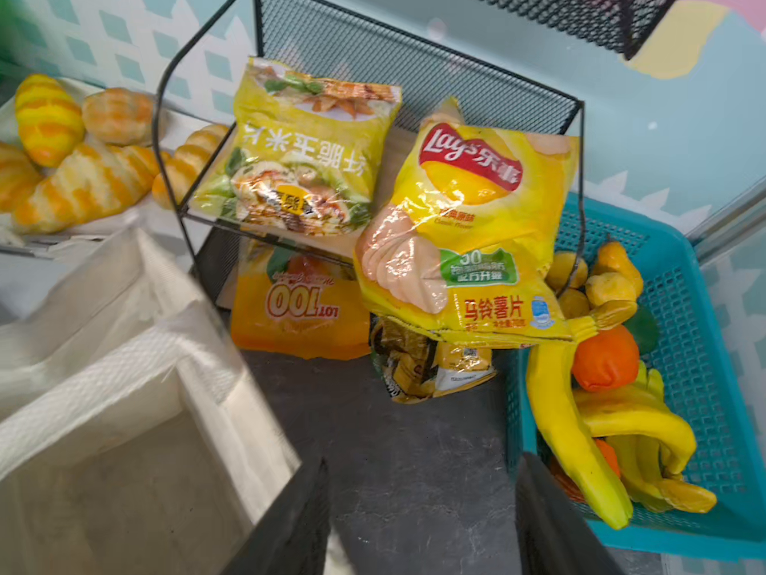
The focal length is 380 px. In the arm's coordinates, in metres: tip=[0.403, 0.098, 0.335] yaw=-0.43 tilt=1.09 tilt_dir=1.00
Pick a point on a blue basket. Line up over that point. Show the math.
Blue basket: at (730, 533)
Spot straight below the gripper: (324, 528)
Gap right in the image: about 0.356 m
Gap up in the image: about -0.006 m
Image right, in the arm's axes = (cos(yaw), sin(yaw)) = (cos(-0.43), sin(-0.43)) = (0.909, -0.417)
Image up, in the arm's axes = (-sin(yaw), cos(yaw)) = (0.417, 0.909)
Move = gap right * image right + gap up * image up = 0.356 * (0.909, -0.417) + (-0.006) * (0.417, 0.909) = (0.321, -0.154) m
Target = tip + move = (0.403, 0.098) + (0.321, -0.154) = (0.724, -0.056) m
Distance to move = sqrt(0.321^2 + (-0.154)^2) = 0.356 m
Already lined up (within 0.02 m)? 0.356 >= 0.02, so no
